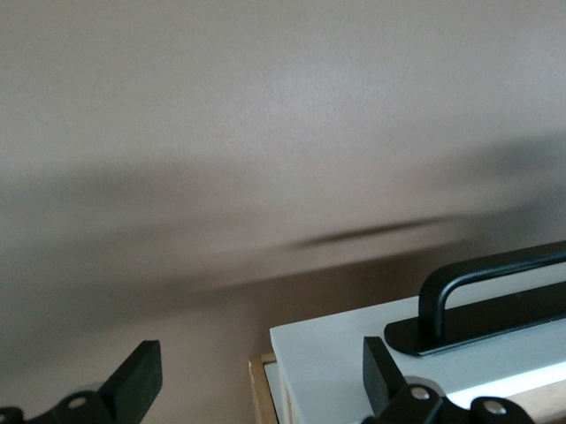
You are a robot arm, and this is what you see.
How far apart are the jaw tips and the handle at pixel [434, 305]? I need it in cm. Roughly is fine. ~9 cm
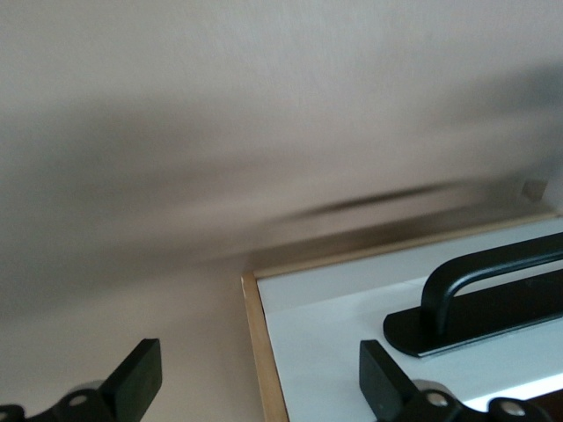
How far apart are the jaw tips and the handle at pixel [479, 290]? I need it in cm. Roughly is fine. ~17 cm
